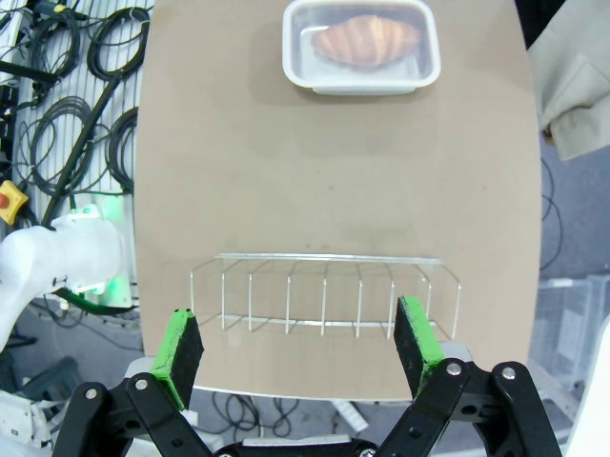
What's the distance from my viewpoint to the surface at x=363, y=288? 451 millimeters
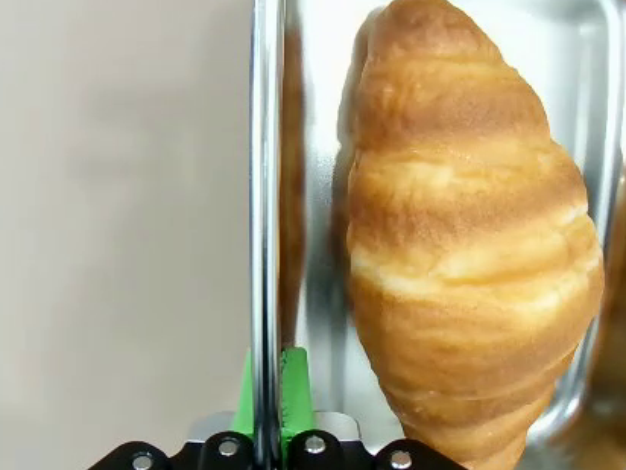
What's the distance from my viewpoint to the surface at x=110, y=347? 303 millimeters
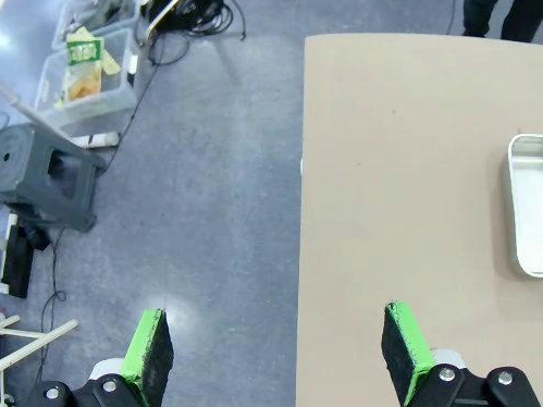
What's the distance from my viewpoint to the worktop at x=408, y=160? 517 millimeters
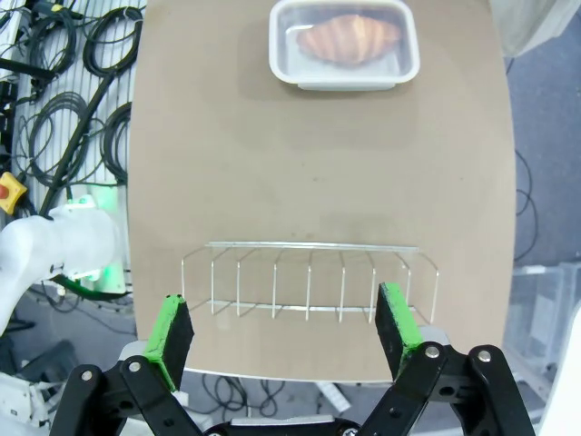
What's the distance from my viewpoint to the surface at x=71, y=107? 641 millimeters
